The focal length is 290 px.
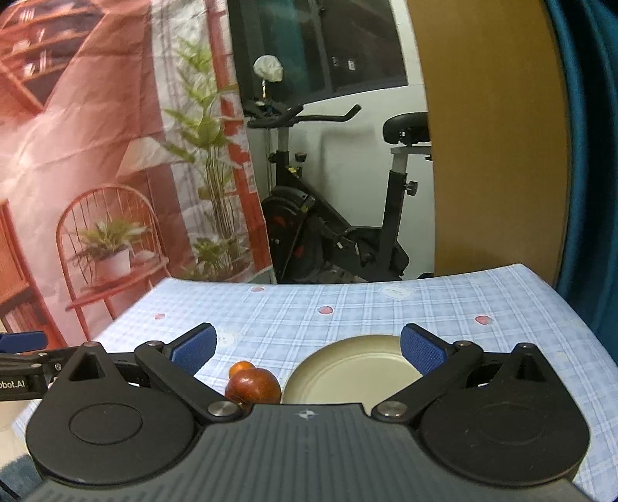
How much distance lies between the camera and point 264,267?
142.0 centimetres

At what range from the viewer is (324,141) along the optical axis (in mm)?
1446

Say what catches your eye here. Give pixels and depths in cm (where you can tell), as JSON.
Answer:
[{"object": "blue curtain", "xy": [591, 155]}, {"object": "red fruit", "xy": [253, 388], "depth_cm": 28.5}]

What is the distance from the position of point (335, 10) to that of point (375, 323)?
1.617 metres

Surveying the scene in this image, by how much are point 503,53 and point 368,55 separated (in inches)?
40.00

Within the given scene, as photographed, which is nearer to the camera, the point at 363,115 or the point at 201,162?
the point at 201,162

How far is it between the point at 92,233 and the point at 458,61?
116.1 centimetres

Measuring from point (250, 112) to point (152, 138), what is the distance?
18.87 inches

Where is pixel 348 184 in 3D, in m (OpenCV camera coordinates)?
(0.218, -0.372, 1.460)

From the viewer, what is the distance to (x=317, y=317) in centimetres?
48.7

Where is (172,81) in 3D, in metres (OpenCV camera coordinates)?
(-0.529, -0.694, 0.907)

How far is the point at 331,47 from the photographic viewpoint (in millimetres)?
1285

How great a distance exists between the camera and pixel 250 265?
1359 millimetres

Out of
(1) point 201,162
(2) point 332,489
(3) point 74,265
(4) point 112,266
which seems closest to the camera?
(2) point 332,489

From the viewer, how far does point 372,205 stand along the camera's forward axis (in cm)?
141.4

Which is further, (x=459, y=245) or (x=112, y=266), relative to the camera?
(x=112, y=266)

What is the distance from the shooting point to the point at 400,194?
988mm

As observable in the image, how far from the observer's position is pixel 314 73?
4.827 ft
